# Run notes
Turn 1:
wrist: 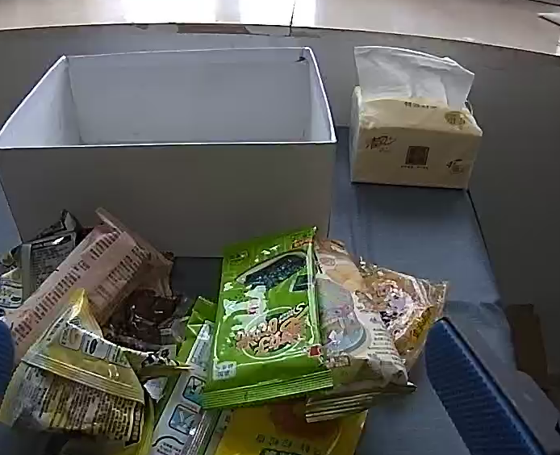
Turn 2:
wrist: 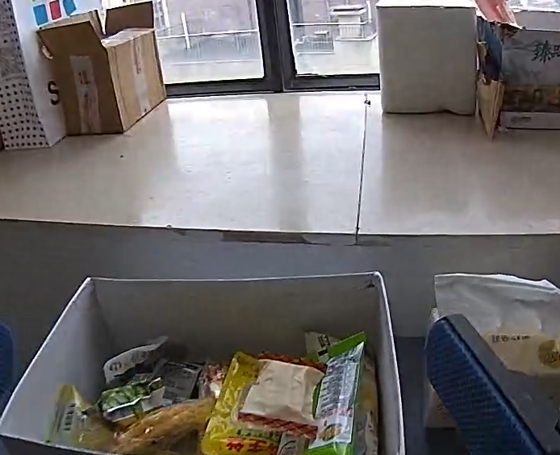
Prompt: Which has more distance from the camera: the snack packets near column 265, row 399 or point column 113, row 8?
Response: point column 113, row 8

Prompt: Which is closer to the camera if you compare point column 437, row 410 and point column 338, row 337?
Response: point column 437, row 410

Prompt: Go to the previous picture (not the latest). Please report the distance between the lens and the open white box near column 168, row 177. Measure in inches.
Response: 15.1

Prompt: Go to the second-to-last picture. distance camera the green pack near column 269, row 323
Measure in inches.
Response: 12.4

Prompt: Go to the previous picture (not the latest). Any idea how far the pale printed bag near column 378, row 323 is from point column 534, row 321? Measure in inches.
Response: 25.9

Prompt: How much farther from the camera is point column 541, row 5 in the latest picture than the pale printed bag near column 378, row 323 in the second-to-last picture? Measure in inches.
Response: 20.3

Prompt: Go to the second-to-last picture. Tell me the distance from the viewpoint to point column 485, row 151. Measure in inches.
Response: 25.3

